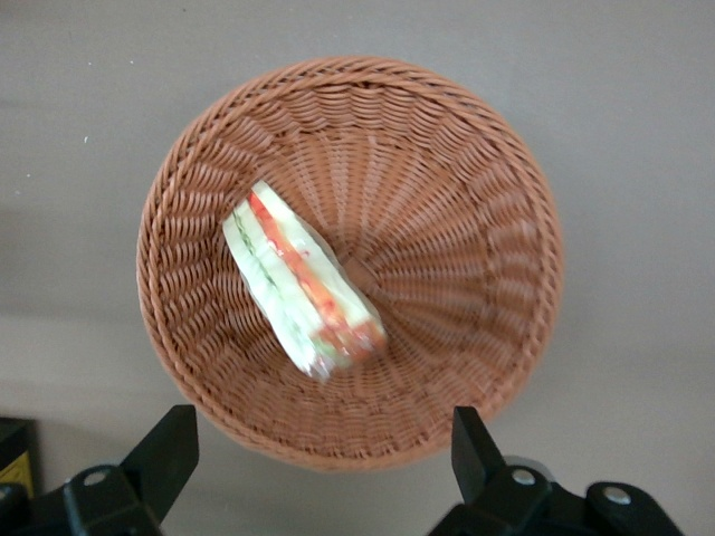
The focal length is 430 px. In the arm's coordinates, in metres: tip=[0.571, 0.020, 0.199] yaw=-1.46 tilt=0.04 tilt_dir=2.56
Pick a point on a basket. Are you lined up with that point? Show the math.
Basket: at (514, 223)
Going straight down, the gripper lands at: (339, 349)
Error right in the picture: about 0.118 m
Error up in the picture: about 0.057 m
Picture right, in the arm's axes = (cos(yaw), sin(yaw)) = (cos(-1.46), sin(-1.46)) = (0.111, -0.994)
Picture up, in the arm's axes = (-sin(yaw), cos(yaw)) = (0.994, 0.111)
Move = error right * picture right + error up * picture up = 0.118 * (0.111, -0.994) + 0.057 * (0.994, 0.111) = (0.070, -0.111) m
Goal = tip + move = (0.571, 0.020) + (0.070, -0.111) = (0.641, -0.091) m
Length of the move = sqrt(0.070^2 + (-0.111)^2) = 0.131 m
Lined up (within 0.02 m)? 0.131 >= 0.02, so no
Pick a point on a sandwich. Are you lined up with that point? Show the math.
Sandwich: at (302, 285)
Going straight down, the gripper lands at: (339, 349)
Error right in the picture: about -0.023 m
Error up in the picture: about 0.028 m
Picture right, in the arm's axes = (cos(yaw), sin(yaw)) = (cos(-1.46), sin(-1.46)) = (0.111, -0.994)
Picture up, in the arm's axes = (-sin(yaw), cos(yaw)) = (0.994, 0.111)
Move = error right * picture right + error up * picture up = -0.023 * (0.111, -0.994) + 0.028 * (0.994, 0.111) = (0.025, 0.026) m
Goal = tip + move = (0.571, 0.020) + (0.025, 0.026) = (0.596, 0.046) m
Length of the move = sqrt(0.025^2 + 0.026^2) = 0.036 m
Lined up (within 0.02 m)? 0.036 >= 0.02, so no
